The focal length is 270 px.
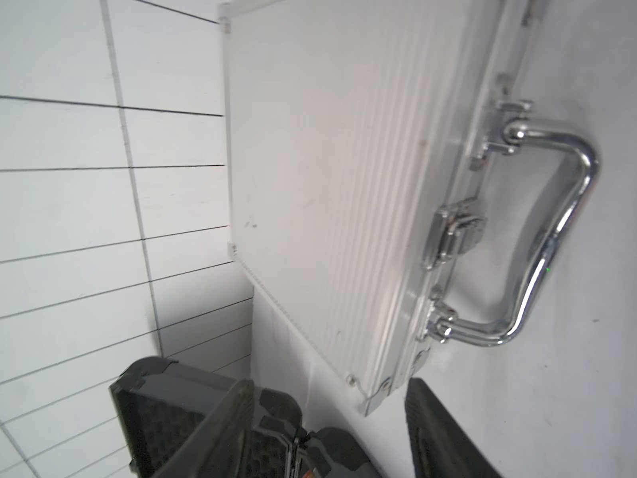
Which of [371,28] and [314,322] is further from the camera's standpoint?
[314,322]

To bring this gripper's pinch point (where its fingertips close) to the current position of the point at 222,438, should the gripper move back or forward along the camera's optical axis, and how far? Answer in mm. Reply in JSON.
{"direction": "back", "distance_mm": 28}

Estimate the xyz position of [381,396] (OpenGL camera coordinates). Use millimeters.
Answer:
(37, -85, -154)

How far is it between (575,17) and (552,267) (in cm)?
9.4

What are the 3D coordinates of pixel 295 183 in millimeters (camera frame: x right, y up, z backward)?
(-13, 32, -165)

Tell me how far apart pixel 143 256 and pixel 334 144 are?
28.9 centimetres

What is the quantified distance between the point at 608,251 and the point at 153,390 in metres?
0.384

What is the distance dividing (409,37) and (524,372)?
0.160 metres

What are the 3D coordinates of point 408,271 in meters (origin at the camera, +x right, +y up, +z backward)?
(0.040, -0.013, -0.117)

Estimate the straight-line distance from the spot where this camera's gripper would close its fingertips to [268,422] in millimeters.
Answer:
226

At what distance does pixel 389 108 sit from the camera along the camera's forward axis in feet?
0.338

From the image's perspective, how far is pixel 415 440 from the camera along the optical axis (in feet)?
0.273

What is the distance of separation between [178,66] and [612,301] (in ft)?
1.130

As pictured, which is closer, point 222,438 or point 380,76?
point 222,438

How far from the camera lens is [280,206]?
0.187 metres

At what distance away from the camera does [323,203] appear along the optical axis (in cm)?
14.7

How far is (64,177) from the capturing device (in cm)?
25.0

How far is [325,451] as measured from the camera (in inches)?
10.09

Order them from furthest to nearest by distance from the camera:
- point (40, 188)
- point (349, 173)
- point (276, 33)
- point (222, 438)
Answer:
point (40, 188) → point (276, 33) → point (349, 173) → point (222, 438)

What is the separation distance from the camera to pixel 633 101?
9.0 centimetres

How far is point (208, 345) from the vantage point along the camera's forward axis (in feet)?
1.455

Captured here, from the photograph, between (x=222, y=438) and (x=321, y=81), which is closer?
(x=222, y=438)

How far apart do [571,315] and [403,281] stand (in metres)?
0.079

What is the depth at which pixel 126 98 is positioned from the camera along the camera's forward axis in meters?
0.250

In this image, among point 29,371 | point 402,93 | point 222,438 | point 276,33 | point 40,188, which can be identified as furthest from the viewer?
point 29,371

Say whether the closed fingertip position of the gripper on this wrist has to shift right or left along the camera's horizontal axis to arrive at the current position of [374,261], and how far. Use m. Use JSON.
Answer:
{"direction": "right", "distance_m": 0.021}

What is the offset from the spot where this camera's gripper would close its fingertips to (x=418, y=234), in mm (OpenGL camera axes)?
(36, 52, -15)
